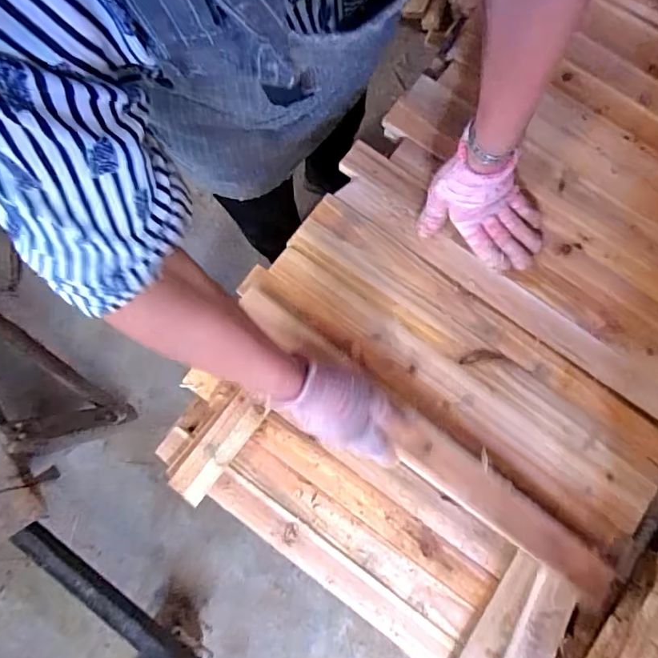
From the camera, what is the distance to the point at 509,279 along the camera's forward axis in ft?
2.015

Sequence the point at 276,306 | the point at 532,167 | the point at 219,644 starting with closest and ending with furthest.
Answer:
the point at 276,306 → the point at 532,167 → the point at 219,644

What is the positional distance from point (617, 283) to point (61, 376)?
1.027 metres

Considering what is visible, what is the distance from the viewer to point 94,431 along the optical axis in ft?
3.345

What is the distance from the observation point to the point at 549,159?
0.641 metres

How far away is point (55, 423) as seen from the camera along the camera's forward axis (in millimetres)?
1016

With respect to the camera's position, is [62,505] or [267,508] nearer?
[267,508]

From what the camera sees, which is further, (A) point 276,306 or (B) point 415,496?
(B) point 415,496

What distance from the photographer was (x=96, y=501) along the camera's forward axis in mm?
1266

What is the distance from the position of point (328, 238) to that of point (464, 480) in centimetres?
31.6

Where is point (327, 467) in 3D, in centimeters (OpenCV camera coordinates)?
(-0.2, 17.1, 63.6)

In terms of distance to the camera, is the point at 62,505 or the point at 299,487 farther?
the point at 62,505

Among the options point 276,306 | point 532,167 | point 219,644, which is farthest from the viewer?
point 219,644

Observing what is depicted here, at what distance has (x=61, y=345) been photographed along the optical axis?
4.105 ft

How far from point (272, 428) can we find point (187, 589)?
0.784 m

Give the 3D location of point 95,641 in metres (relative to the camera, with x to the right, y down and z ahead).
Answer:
(-0.531, 0.707, 1.167)

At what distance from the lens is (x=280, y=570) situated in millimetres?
1192

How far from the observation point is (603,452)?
0.587 metres

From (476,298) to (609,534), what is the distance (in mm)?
295

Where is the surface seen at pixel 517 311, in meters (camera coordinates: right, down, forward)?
(0.229, -0.022, 0.609)

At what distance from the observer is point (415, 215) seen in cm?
62.0

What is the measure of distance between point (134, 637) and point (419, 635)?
667mm

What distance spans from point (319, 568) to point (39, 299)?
107.2cm
